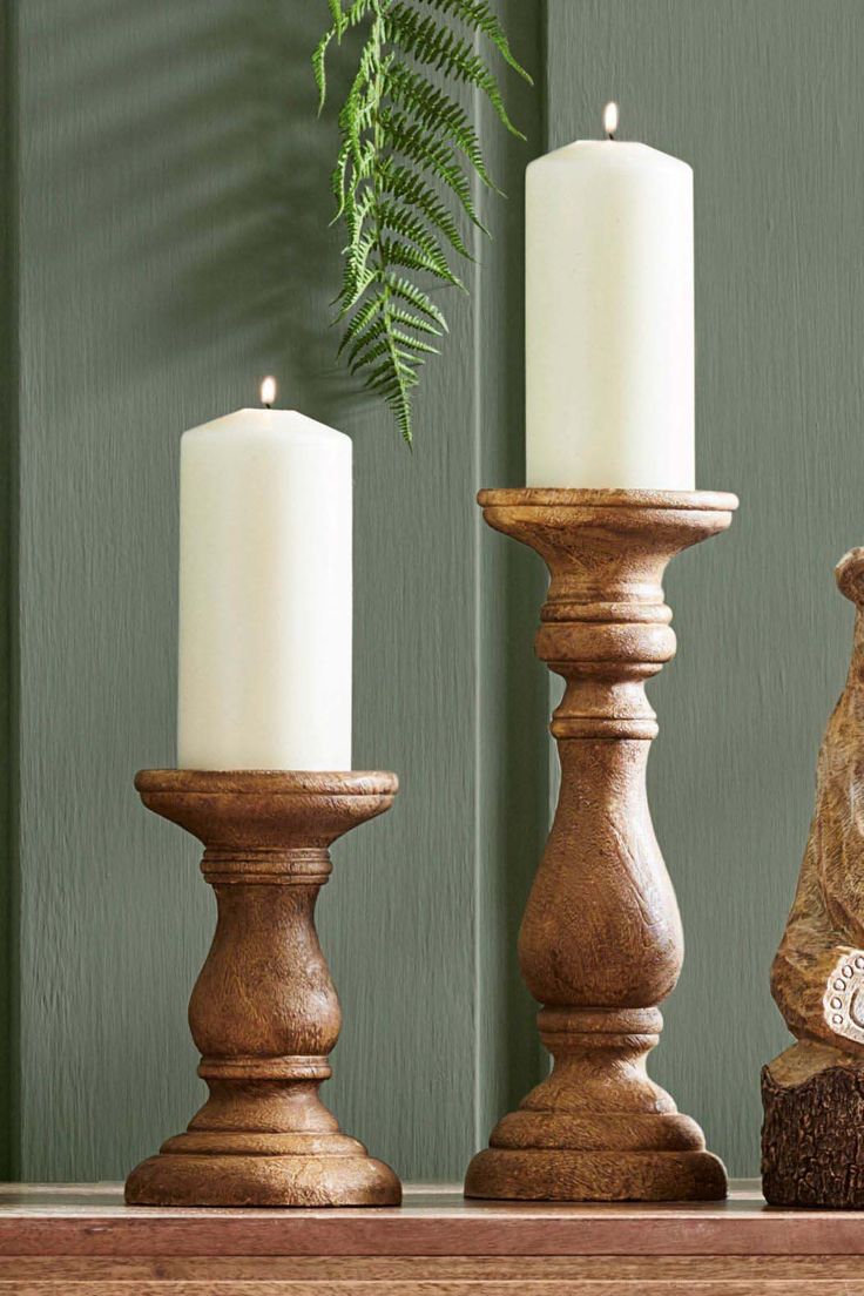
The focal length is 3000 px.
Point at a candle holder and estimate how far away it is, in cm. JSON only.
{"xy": [600, 862], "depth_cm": 122.9}
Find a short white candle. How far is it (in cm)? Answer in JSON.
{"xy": [263, 594], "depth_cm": 123.3}
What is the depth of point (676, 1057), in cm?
140.9
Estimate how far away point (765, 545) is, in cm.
143.3
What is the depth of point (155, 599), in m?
1.410
